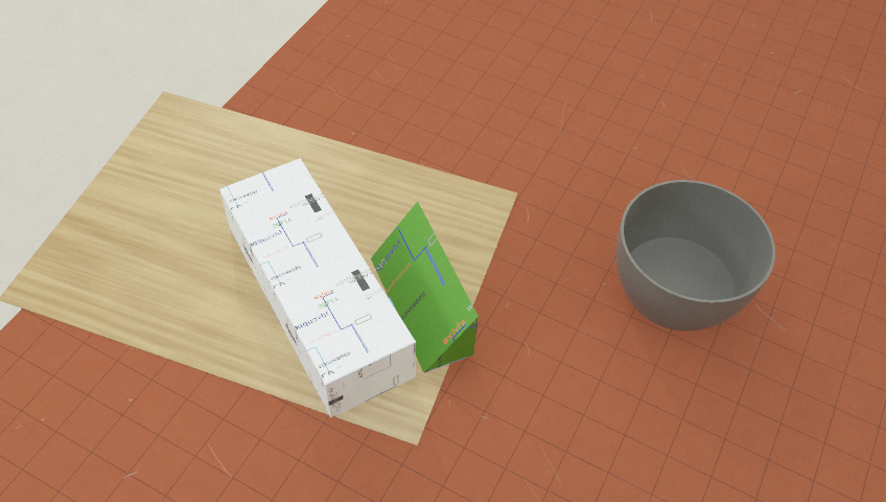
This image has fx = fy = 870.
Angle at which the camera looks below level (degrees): 54 degrees
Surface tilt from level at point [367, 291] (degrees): 0 degrees
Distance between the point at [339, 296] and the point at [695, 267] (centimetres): 31.1 centimetres
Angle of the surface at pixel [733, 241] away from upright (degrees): 14 degrees
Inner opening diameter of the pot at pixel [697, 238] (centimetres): 11.8 centimetres
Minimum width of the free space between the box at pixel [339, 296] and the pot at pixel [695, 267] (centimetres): 18.0 centimetres
